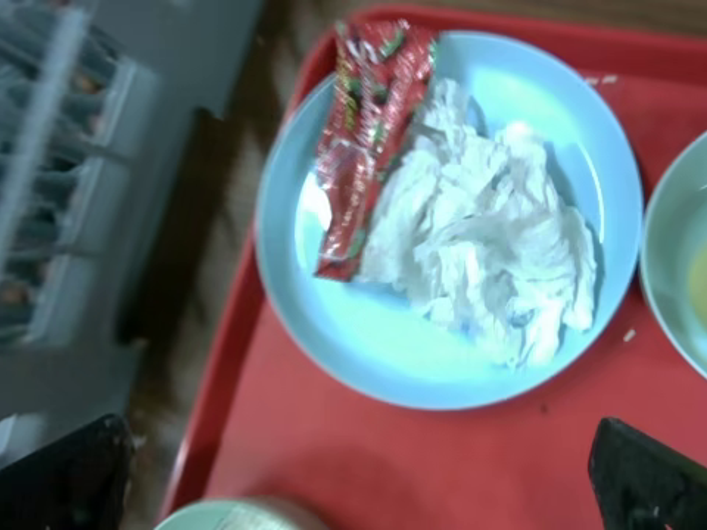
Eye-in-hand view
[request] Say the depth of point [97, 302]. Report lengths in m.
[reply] About 0.261 m from the camera.
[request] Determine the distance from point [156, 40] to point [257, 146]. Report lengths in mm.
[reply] Looks like 77 mm.
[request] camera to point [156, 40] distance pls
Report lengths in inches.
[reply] Somewhere near 9.6 in.
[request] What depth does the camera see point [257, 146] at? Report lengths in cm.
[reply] 29.2 cm.
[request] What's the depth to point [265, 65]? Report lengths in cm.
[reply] Estimated at 29.8 cm.
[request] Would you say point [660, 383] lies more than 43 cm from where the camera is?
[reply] Nope.
